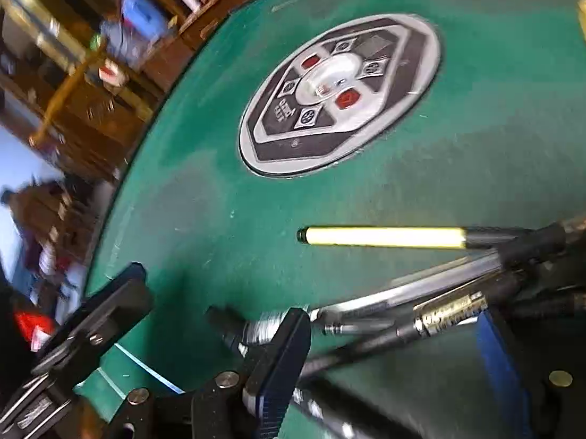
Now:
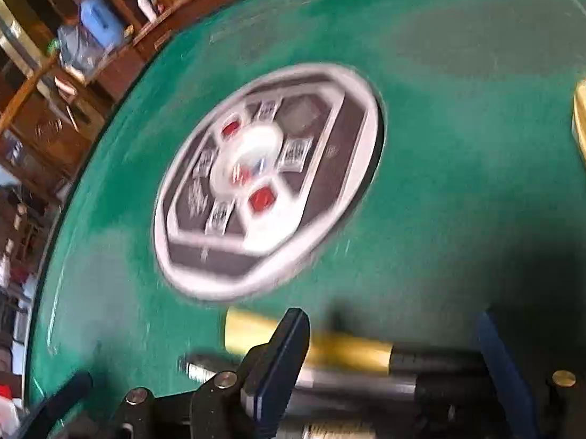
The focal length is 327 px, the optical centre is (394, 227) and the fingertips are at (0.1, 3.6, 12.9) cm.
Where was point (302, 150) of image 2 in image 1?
[379, 65]
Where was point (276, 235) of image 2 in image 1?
[363, 118]
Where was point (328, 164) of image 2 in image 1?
[402, 70]
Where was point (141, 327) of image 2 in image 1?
[225, 214]
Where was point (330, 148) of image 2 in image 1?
[402, 61]
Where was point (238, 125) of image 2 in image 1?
[318, 58]
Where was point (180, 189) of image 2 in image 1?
[266, 108]
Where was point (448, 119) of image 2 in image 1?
[491, 38]
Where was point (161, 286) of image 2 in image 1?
[248, 177]
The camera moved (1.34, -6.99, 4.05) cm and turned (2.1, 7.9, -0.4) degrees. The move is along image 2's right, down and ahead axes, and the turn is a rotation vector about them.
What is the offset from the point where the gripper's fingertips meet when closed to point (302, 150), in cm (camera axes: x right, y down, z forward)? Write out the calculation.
Same point in image 1: (379, 65)
Lens distortion: too large to triangulate
Depth by eye ≈ 18.9 cm
Right of the camera ≈ -5.6 cm
Down from the camera ≈ -4.7 cm
Offset = (right, down, depth) - fingertips = (-5.6, -4.7, 18.9) - (0.1, 3.6, 12.9) = (-5.7, -8.3, 6.0) cm
Would the fingertips close on that exact spot? no
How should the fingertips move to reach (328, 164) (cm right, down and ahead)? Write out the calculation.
Same point in image 1: (402, 70)
Lens distortion: too large to triangulate
Depth by eye ≈ 17.8 cm
Right of the camera = (x - centre x) · depth / focal length = (328 - 394) · 17.8 / 327 = -3.6 cm
Down from the camera = (y - centre y) · depth / focal length = (164 - 227) · 17.8 / 327 = -3.4 cm
Offset = (right, down, depth) - fingertips = (-3.6, -3.4, 17.8) - (0.1, 3.6, 12.9) = (-3.7, -7.0, 4.9) cm
Would the fingertips close on that exact spot? no
